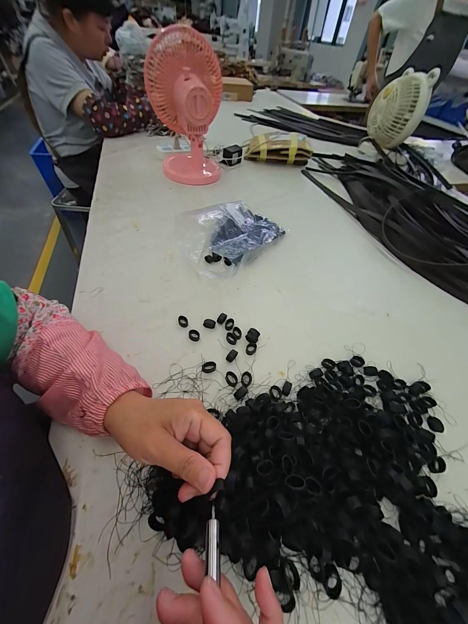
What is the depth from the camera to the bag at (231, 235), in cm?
50.2
